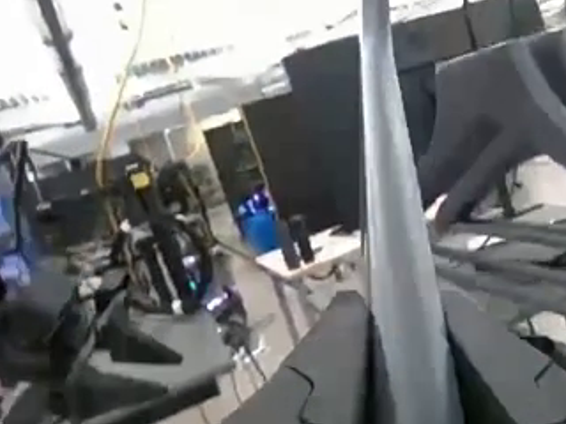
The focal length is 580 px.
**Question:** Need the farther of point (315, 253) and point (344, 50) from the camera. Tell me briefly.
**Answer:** Point (315, 253) is more distant.

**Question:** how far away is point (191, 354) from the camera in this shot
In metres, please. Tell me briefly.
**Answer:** 1.23 m, roughly.

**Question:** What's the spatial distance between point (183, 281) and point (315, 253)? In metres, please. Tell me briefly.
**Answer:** I get 1.28 m.

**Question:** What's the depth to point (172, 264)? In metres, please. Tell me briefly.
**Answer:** Estimated at 1.56 m.

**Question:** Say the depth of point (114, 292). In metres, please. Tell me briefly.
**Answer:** I'd estimate 0.56 m.

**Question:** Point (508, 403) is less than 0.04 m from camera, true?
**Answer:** no

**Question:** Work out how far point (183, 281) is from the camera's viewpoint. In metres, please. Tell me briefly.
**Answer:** 1.57 m or so.

